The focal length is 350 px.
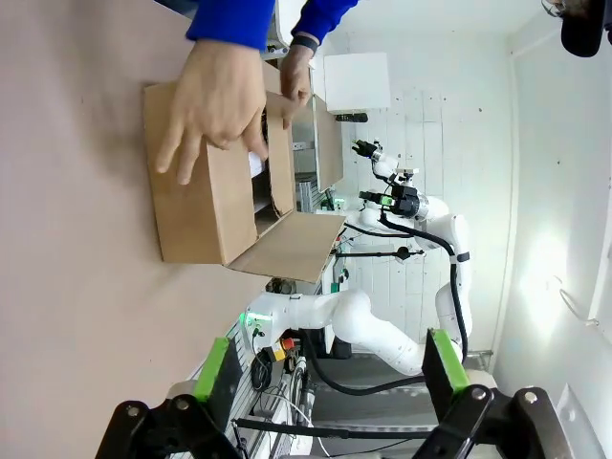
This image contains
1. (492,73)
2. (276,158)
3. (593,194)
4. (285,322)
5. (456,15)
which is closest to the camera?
(276,158)

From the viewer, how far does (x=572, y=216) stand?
2002mm

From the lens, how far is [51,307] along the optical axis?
0.902 ft

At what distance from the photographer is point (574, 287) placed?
6.457ft

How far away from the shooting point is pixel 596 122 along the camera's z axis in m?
1.549

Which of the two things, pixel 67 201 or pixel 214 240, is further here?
pixel 214 240

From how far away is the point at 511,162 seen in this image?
10.010 ft

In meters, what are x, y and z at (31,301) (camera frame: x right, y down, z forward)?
(-0.260, 0.063, 0.250)

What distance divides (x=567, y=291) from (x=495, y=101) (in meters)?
1.958

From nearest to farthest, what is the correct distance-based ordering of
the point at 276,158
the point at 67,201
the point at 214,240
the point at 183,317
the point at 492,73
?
the point at 67,201 < the point at 214,240 < the point at 183,317 < the point at 276,158 < the point at 492,73

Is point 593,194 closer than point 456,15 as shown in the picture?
Yes

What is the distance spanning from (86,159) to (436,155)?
134.83 inches

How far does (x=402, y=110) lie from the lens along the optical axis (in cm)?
326.2

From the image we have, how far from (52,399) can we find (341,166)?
2.765 meters

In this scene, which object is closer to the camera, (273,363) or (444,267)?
(273,363)

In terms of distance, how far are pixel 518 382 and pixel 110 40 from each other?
3879 millimetres

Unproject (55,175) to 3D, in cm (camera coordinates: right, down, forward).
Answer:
(-25.2, -6.0, 28.3)

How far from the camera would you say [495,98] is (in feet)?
9.597

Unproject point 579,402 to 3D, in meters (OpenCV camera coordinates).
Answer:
(1.914, 1.174, 1.676)

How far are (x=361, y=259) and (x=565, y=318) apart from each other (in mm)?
2179

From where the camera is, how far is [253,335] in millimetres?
1066

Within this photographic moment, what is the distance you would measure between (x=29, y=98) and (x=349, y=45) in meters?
3.492

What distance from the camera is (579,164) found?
183.6 cm
